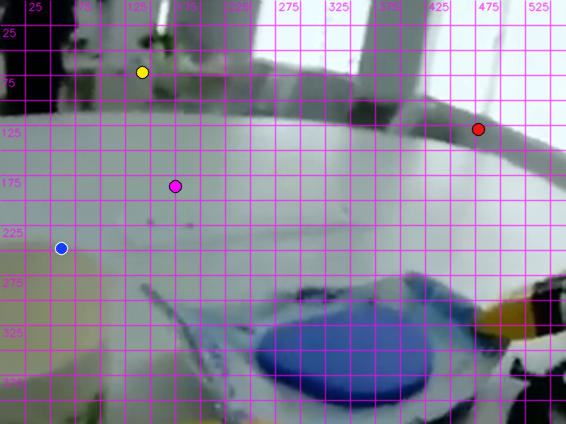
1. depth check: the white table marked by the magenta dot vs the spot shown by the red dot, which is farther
spot shown by the red dot
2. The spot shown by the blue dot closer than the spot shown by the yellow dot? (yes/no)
yes
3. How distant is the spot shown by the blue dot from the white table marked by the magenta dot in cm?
30
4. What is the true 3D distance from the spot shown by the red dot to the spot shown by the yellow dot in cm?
246
